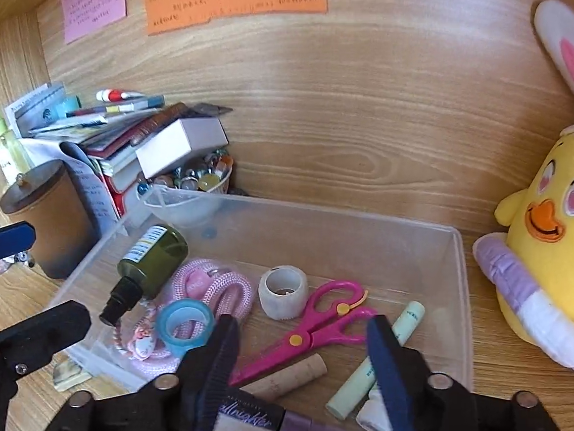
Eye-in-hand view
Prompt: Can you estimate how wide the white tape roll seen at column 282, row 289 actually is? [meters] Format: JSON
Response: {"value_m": 0.04}

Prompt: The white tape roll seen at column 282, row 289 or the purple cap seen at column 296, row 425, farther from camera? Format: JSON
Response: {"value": "white tape roll"}

